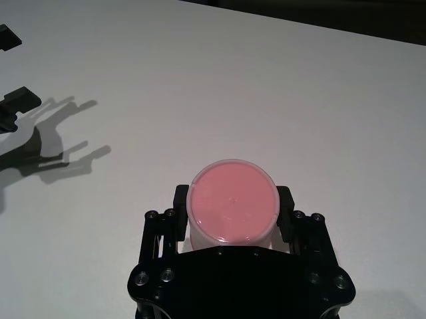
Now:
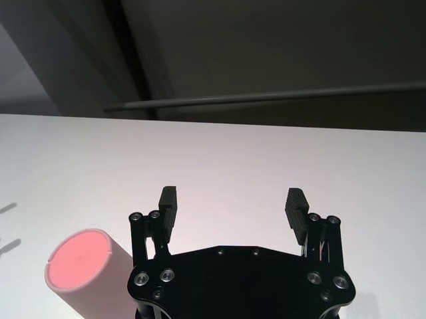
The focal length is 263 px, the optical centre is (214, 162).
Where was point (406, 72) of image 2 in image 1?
out of view
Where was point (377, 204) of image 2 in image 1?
out of view
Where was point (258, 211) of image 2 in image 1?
[403, 167]
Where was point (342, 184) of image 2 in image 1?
out of view
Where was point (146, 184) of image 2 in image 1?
[252, 104]
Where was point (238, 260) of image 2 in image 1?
on the gripper
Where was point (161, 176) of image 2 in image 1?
[271, 96]
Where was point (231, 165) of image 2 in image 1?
[365, 98]
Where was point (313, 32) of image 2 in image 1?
out of view
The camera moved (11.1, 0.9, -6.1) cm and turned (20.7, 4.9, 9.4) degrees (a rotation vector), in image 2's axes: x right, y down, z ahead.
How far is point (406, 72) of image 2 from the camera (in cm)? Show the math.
In image 1: out of view, so can't triangulate
Depth by eye ≈ 79.2 cm
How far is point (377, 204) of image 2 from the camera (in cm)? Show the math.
In image 1: out of view, so can't triangulate
Depth by eye ≈ 28.7 cm
